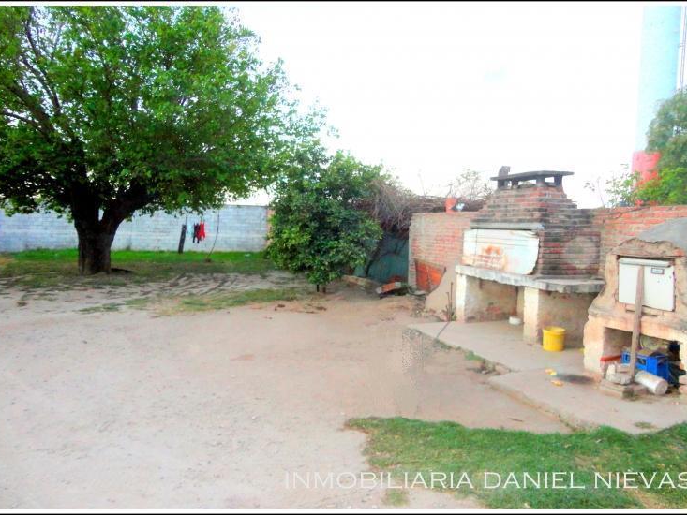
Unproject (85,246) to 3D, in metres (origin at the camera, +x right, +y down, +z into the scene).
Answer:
(-6.96, -0.29, 14.03)

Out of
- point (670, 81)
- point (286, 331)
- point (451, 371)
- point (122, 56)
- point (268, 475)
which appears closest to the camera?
point (268, 475)

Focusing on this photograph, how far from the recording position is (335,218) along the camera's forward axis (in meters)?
10.6

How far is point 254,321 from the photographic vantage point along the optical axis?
9.05 m

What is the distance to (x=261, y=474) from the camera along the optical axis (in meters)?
3.64

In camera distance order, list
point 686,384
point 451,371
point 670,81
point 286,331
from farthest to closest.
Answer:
1. point 670,81
2. point 286,331
3. point 451,371
4. point 686,384

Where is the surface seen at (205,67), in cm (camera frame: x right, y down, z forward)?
(-298, -411, 1121)

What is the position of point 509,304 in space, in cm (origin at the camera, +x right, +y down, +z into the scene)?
(286, 82, 885)

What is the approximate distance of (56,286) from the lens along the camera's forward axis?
12274 millimetres

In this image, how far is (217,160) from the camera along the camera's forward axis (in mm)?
11516

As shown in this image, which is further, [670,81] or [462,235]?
[670,81]

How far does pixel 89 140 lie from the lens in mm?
10737

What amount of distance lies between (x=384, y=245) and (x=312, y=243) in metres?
3.11

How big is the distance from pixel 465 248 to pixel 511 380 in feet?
11.8

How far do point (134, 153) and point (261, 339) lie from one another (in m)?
5.49

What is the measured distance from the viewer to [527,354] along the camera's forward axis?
6.61 meters

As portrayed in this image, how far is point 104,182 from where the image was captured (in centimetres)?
1294

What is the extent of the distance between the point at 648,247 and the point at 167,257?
1763 centimetres

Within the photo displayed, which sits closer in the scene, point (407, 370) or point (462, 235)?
point (407, 370)

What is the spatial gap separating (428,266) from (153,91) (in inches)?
259

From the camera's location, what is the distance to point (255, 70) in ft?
41.5

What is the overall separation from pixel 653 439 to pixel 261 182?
1031cm

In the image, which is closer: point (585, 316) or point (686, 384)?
point (686, 384)
